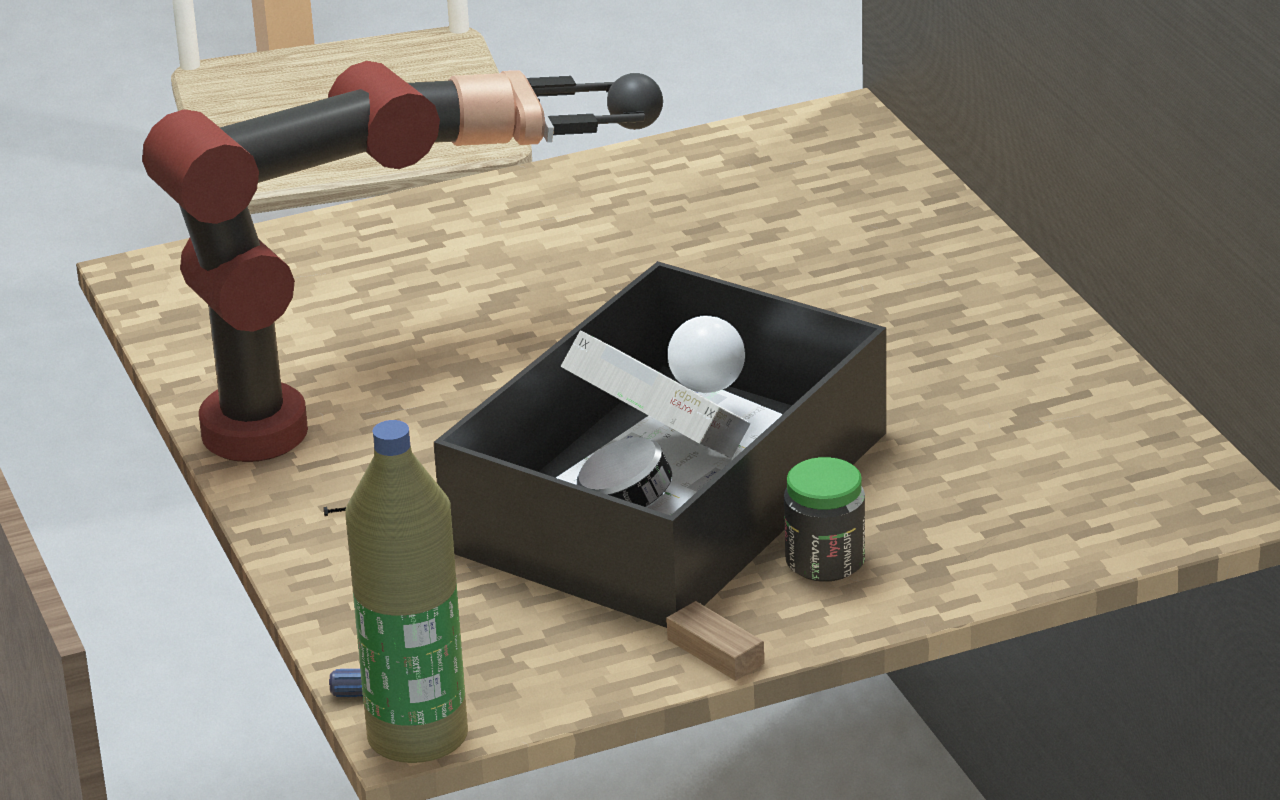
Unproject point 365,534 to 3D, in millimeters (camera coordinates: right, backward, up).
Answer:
(-226, -2968, -111)

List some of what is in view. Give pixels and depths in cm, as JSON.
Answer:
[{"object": "box", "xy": [655, 395], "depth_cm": 333.4}, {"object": "block", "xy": [715, 640], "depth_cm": 317.5}]

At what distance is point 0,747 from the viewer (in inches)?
134.44

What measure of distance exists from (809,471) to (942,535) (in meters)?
0.159

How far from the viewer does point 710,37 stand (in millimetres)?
6034

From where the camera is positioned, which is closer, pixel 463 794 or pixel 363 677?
pixel 363 677

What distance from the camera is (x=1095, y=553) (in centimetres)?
331.2

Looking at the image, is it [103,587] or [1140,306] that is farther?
[103,587]

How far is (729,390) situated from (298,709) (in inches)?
44.17

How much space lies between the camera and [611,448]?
333.6cm

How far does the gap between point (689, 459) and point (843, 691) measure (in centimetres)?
114.0

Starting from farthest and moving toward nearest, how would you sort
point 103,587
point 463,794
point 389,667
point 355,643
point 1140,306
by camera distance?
point 103,587
point 463,794
point 1140,306
point 355,643
point 389,667

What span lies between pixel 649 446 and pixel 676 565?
15.6cm

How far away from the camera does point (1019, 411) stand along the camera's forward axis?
11.559 ft

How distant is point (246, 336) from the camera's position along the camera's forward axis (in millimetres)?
3445

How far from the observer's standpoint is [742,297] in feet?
11.519

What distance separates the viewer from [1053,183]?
370.4 centimetres

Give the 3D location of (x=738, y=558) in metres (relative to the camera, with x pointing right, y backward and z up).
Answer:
(0.090, -3.298, -0.145)
